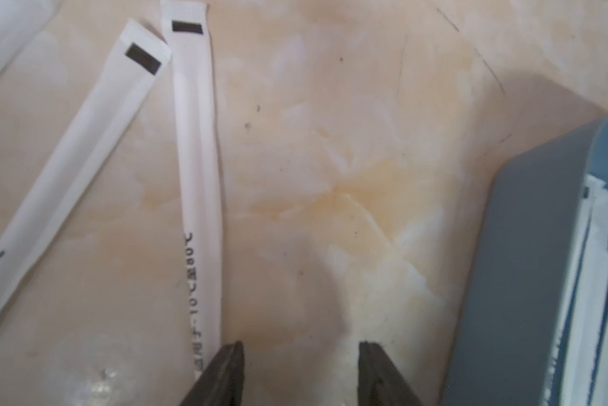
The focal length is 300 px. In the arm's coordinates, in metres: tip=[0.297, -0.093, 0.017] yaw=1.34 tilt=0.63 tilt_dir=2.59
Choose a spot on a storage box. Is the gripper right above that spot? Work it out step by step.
Storage box: at (510, 274)
Going straight down, the gripper lands at: (292, 350)
Error right in the picture ~ 0.070 m
Error up in the picture ~ 0.025 m
Picture right, in the arm's axes = (cos(yaw), sin(yaw)) = (cos(1.34), sin(1.34)) = (0.229, 0.973)
Picture up, in the arm's axes = (-sin(yaw), cos(yaw)) = (-0.973, 0.229)
Move = error right * picture right + error up * picture up = 0.070 * (0.229, 0.973) + 0.025 * (-0.973, 0.229) = (-0.008, 0.074) m
New position = tip + move = (0.297, -0.093) + (-0.008, 0.074) = (0.289, -0.019) m
Distance to move = sqrt((-0.008)**2 + 0.074**2) = 0.074 m
Lined up (within 0.02 m)? 0.074 >= 0.02, so no
